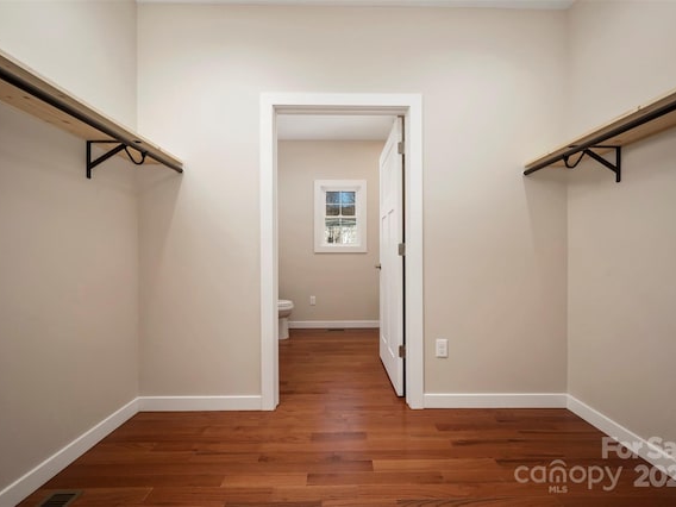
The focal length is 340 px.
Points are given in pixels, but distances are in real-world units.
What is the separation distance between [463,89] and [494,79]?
0.20 meters

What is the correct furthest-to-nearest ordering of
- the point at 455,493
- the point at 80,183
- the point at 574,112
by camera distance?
the point at 574,112
the point at 80,183
the point at 455,493

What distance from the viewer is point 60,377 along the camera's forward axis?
1.51 m

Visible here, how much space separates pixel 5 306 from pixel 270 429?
1.28 m

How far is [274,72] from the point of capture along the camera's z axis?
211 centimetres

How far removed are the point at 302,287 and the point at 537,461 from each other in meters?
3.31

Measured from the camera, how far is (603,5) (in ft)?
5.97

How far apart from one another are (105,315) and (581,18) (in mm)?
3125

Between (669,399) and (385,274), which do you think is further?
(385,274)

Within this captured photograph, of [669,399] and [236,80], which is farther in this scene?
[236,80]

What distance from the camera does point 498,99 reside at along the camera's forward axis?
2.10 meters

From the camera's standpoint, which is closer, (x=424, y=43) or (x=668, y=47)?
(x=668, y=47)

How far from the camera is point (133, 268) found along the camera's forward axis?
2050 mm

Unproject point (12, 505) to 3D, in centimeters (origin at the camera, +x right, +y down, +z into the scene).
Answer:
(-119, 93, 129)

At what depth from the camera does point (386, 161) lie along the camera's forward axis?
278cm

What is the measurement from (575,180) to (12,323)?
2.78m

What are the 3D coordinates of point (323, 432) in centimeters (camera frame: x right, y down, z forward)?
(-8, 94, 182)

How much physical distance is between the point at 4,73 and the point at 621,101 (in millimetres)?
2469

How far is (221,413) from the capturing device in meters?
2.07

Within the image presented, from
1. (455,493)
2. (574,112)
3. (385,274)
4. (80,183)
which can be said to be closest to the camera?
(455,493)

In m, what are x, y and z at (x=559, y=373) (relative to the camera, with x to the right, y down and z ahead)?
(1.37, 0.74, 2.10)

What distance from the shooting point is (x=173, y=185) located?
82.6 inches

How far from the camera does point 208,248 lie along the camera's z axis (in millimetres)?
2101
